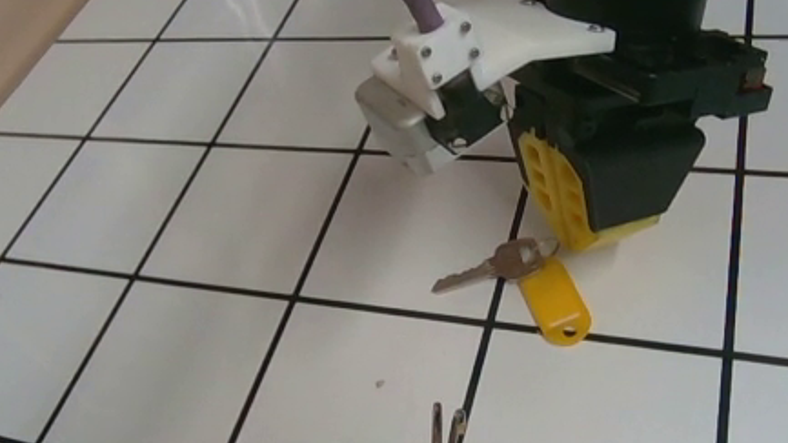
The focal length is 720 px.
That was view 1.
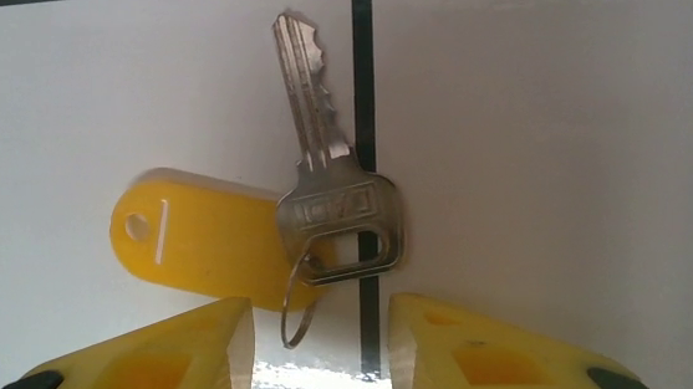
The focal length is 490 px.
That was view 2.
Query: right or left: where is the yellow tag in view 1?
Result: Right.
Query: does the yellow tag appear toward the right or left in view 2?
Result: Left.
